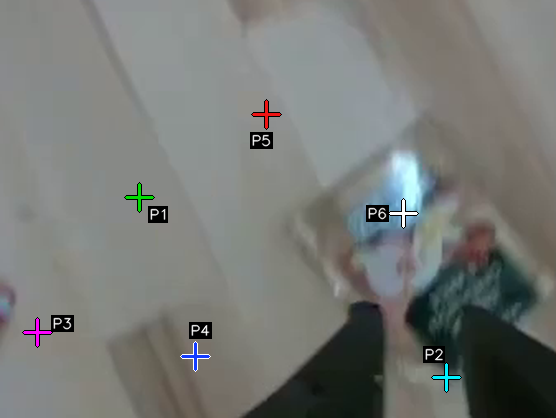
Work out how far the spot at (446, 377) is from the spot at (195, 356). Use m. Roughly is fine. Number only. 0.08
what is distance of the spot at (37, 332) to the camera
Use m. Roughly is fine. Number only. 0.19
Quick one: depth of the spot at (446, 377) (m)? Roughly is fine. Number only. 0.17
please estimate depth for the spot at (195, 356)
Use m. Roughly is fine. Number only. 0.18
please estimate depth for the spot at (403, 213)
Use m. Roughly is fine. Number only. 0.18
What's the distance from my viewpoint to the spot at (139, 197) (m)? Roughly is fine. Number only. 0.19
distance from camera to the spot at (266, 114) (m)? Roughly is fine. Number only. 0.19
